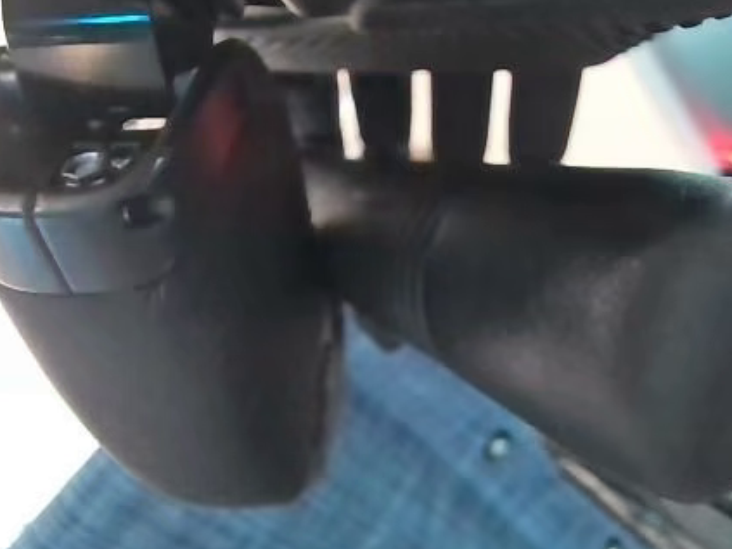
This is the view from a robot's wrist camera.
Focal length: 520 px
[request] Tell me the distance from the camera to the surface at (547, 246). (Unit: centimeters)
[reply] Approx. 6.4 centimetres.
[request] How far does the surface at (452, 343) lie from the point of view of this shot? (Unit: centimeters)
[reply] Approx. 7.4 centimetres.
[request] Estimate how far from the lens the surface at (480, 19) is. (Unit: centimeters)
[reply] Approx. 5.6 centimetres.
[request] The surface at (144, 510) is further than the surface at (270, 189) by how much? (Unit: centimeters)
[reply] Approx. 8.4 centimetres.
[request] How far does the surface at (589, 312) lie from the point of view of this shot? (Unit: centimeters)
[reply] Approx. 5.9 centimetres.
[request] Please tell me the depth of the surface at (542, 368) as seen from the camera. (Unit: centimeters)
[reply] Approx. 6.5 centimetres.
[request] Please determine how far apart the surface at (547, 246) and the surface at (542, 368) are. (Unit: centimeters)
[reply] Approx. 1.5 centimetres.
